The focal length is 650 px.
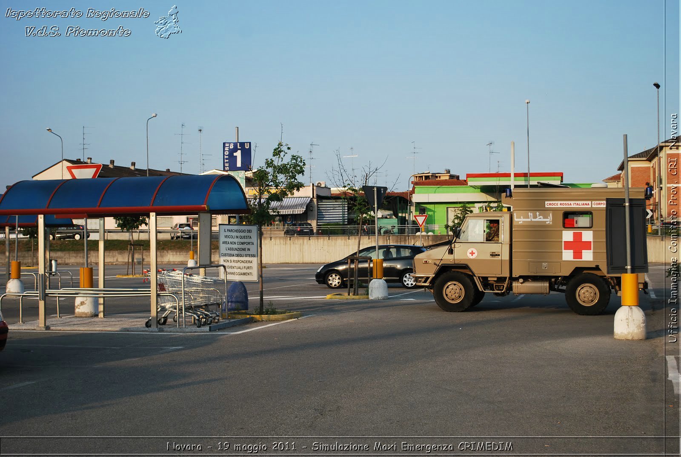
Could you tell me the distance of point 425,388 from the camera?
804 cm

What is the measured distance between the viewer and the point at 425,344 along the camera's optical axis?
11516mm

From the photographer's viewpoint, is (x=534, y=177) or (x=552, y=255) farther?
(x=534, y=177)

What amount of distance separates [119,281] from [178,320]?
19033mm

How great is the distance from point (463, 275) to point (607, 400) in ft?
29.4

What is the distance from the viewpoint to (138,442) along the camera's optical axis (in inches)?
237

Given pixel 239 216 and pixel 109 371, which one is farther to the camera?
pixel 239 216

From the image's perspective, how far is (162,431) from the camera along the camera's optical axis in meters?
6.34

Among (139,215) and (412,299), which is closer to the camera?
(139,215)

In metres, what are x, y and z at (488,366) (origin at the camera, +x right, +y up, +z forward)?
(2.13, -1.98, 9.39)

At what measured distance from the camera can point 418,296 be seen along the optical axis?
21203 mm

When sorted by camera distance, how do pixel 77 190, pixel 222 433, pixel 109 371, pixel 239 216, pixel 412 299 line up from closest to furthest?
pixel 222 433 < pixel 109 371 < pixel 77 190 < pixel 412 299 < pixel 239 216

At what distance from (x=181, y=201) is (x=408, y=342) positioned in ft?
18.4

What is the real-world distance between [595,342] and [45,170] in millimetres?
75870

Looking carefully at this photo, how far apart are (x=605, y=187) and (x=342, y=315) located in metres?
7.05

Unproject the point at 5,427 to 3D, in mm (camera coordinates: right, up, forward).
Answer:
(-3377, -2007, 6594)

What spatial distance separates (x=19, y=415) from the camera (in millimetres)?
7074

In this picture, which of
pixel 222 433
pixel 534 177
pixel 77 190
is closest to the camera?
pixel 222 433

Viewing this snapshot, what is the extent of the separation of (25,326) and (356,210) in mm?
26931

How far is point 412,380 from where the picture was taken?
853 cm

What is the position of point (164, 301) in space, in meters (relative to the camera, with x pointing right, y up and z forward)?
(-3.92, -1.63, 14.52)

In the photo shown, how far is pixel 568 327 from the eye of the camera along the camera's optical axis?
13.3 metres

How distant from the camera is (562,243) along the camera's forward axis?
1551 centimetres
